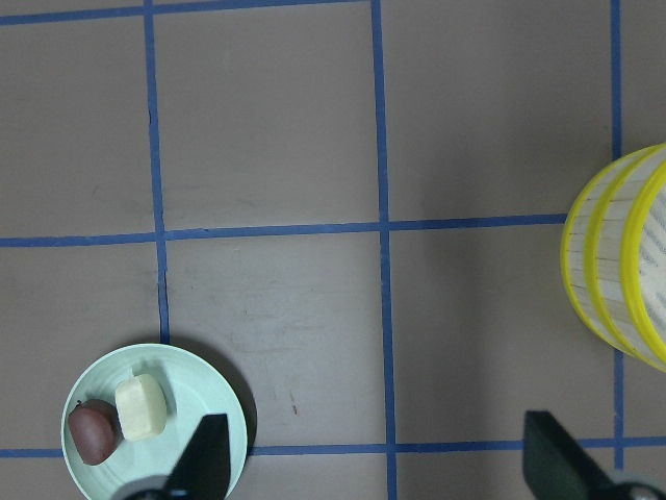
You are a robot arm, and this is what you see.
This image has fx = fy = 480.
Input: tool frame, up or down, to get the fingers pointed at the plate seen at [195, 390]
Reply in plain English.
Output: Move down.
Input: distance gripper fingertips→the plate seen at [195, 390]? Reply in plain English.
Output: Something like 41.3 centimetres.
